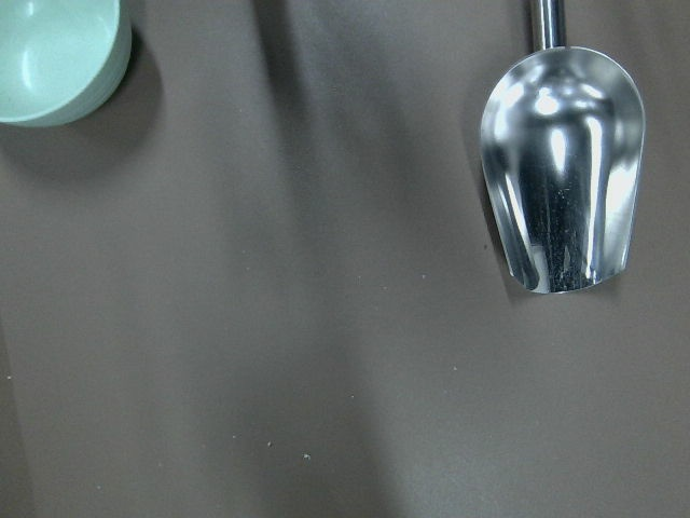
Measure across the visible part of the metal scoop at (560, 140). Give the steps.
Actual size ≈ 14.7 cm
Endpoints: (543, 293), (572, 47)
Apparent size = sqrt((572 - 543)^2 + (293 - 47)^2) = 248 px
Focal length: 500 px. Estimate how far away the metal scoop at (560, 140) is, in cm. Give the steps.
Distance from the camera = focal length * actual size / apparent size = 500 * 14.7 / 248 = 29.6 cm
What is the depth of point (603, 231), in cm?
30.1
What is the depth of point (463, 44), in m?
0.345
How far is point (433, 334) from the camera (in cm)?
33.0
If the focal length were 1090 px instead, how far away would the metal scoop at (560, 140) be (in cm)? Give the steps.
Distance from the camera = focal length * actual size / apparent size = 1090 * 14.7 / 248 = 64.6 cm
